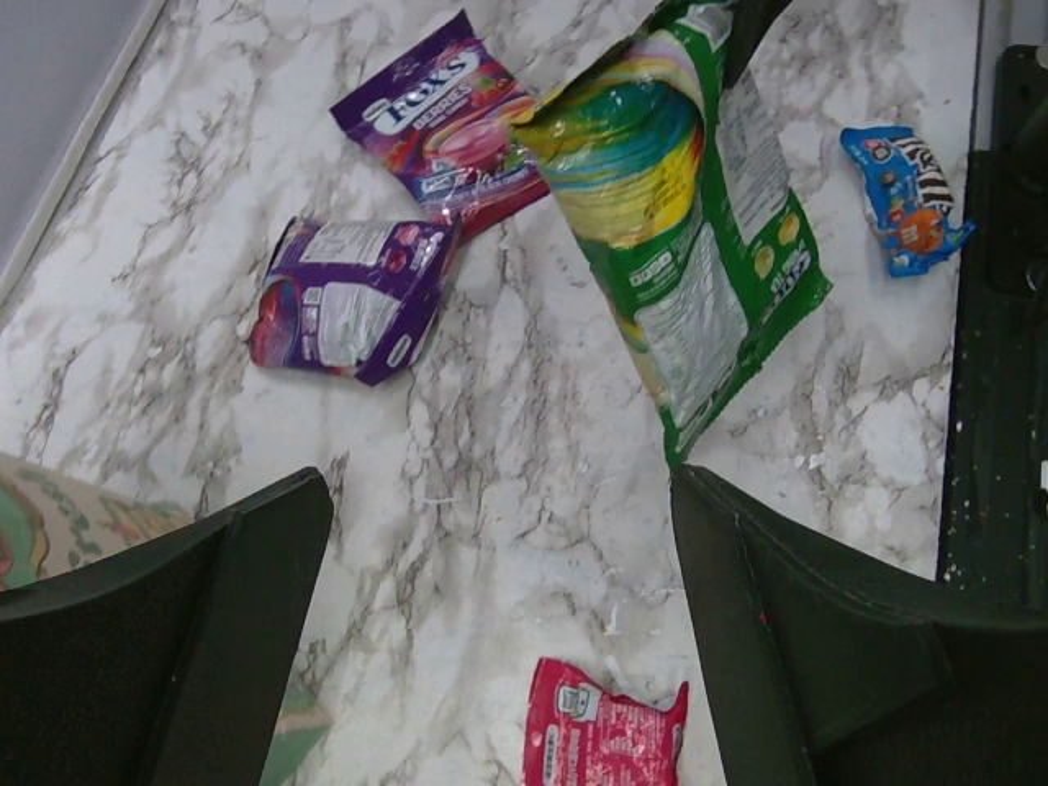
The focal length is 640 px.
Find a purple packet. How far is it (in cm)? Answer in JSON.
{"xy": [354, 287], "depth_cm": 42.8}
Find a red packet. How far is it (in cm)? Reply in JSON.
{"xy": [591, 737], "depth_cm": 35.2}
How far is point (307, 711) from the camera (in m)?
0.37
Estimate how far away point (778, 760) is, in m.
0.09
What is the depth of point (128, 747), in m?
0.07
